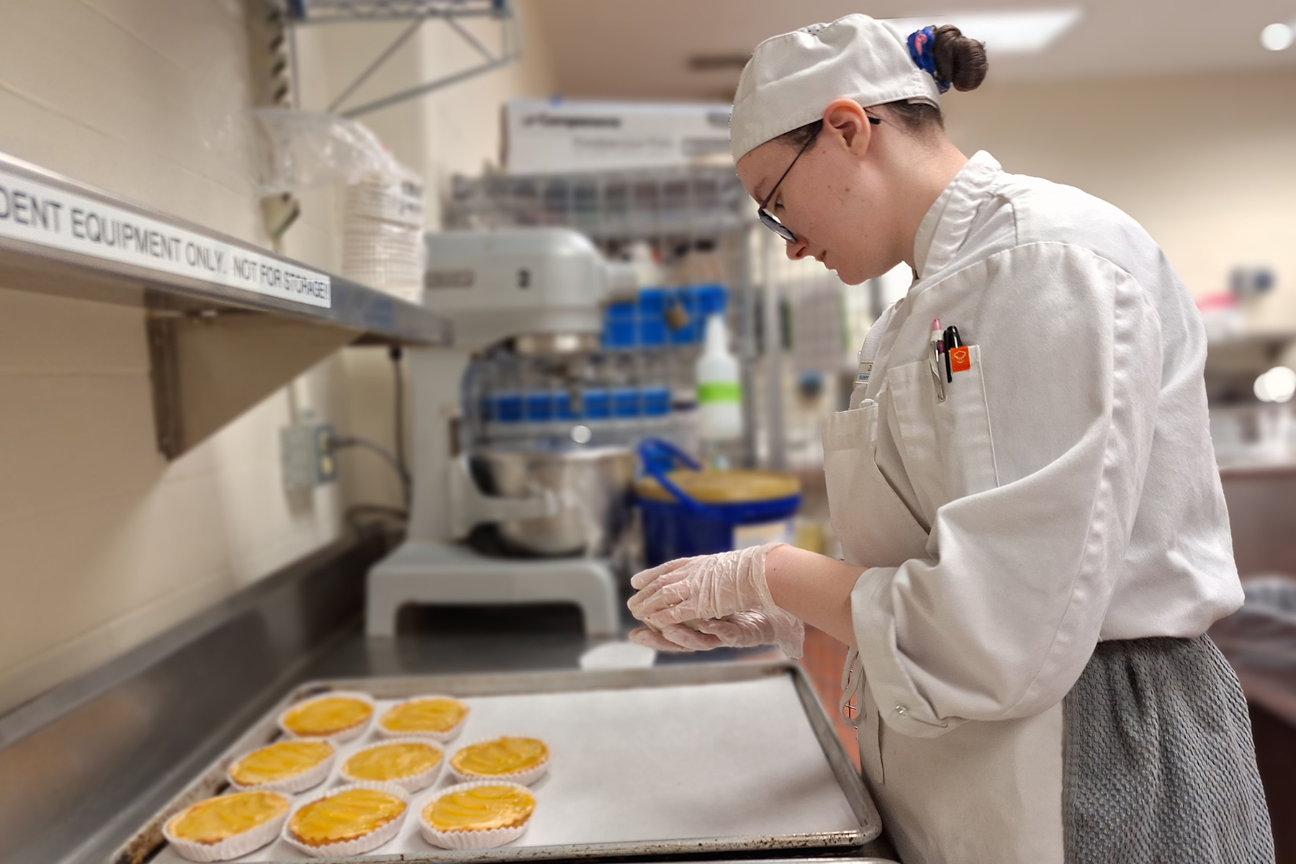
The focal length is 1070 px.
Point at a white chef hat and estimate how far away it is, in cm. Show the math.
Position in the image: (823, 78)
Edge pixels: (735, 104), (909, 52)
Apparent span = sqrt((909 - 735)^2 + (104 - 52)^2) = 182 px
Physical span ≈ 19.7 cm
Depth = focal length * physical span / apparent span = 1070 * 19.7 / 182 = 115.8 cm
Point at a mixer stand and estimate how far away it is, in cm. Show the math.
Position in the image: (486, 585)
Edge pixels: (369, 579), (615, 587)
Apparent span = sqrt((615 - 369)^2 + (587 - 579)^2) = 246 px
Physical span ≈ 44.8 cm
Depth = focal length * physical span / apparent span = 1070 * 44.8 / 246 = 194.9 cm
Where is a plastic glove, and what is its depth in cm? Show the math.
Position in the image: (726, 633)
Edge pixels: (630, 638), (803, 630)
Apparent span = sqrt((803 - 630)^2 + (638 - 630)^2) = 173 px
Physical span ≈ 21.2 cm
Depth = focal length * physical span / apparent span = 1070 * 21.2 / 173 = 131.1 cm
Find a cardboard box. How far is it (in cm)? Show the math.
Position in the image: (612, 135)
Edge pixels: (503, 137), (726, 132)
Apparent span = sqrt((726 - 503)^2 + (137 - 132)^2) = 223 px
Physical span ≈ 59.2 cm
Depth = focal length * physical span / apparent span = 1070 * 59.2 / 223 = 284.1 cm
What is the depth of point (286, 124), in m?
1.578
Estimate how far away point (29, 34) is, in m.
1.253
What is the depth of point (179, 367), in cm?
158.3
